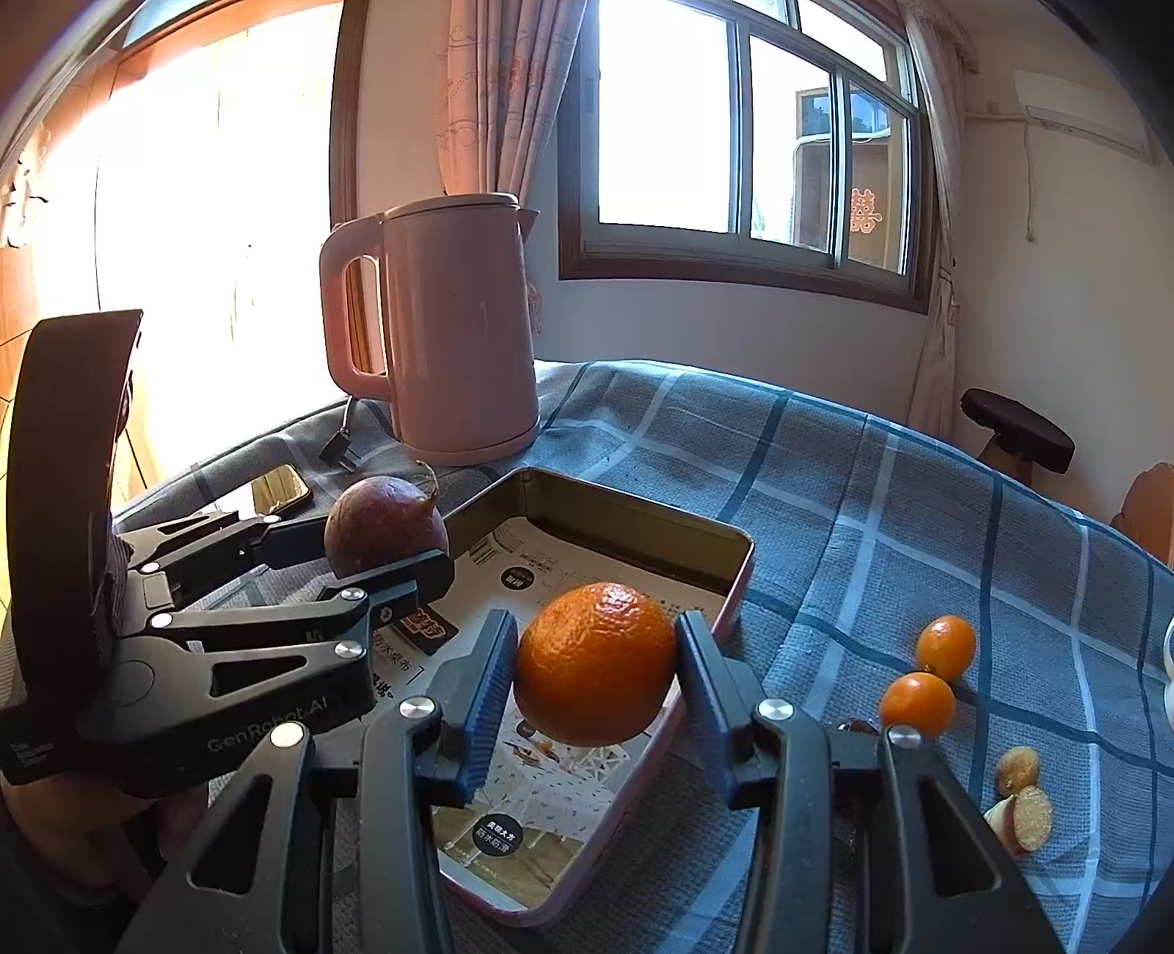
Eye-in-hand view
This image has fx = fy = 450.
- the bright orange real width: 3.9 centimetres
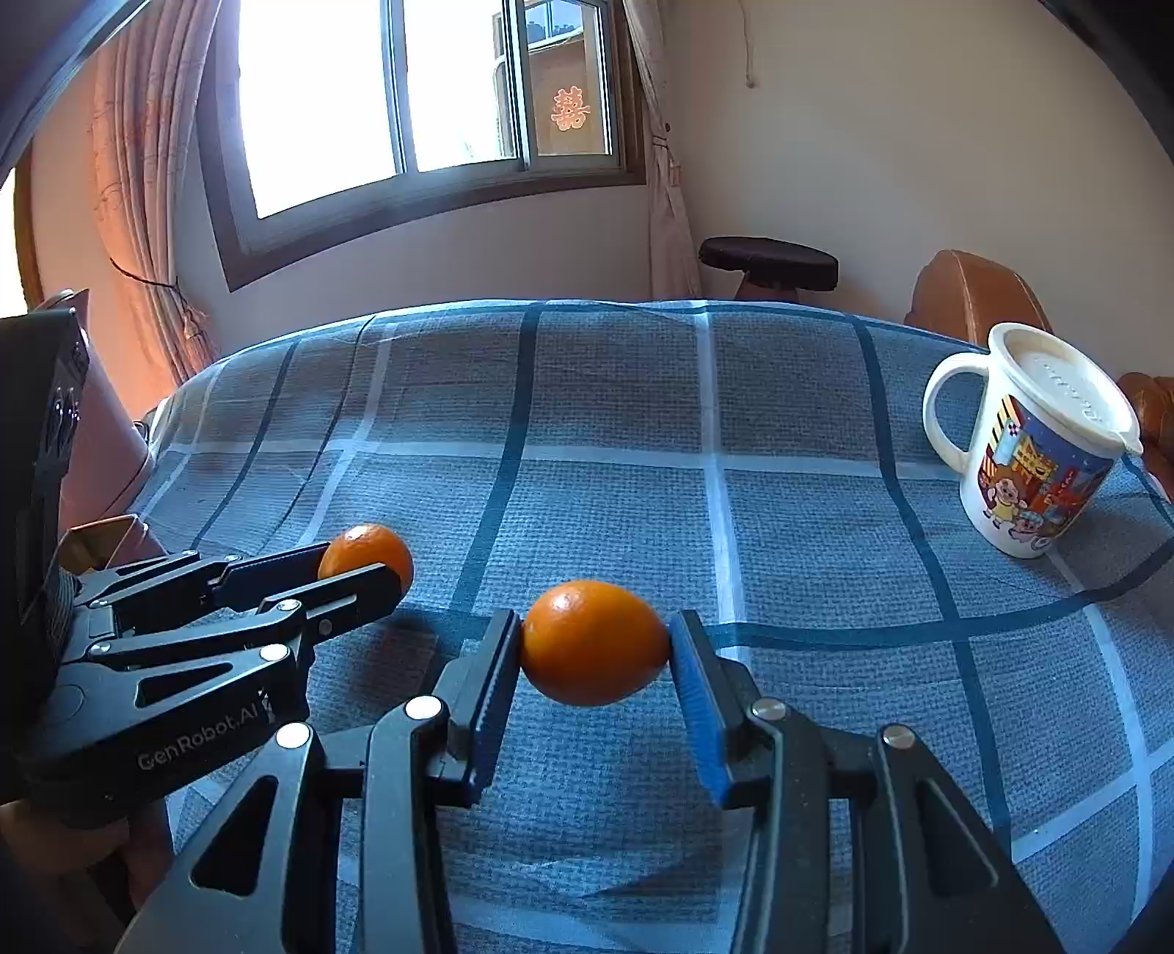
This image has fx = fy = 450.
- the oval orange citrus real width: 3.7 centimetres
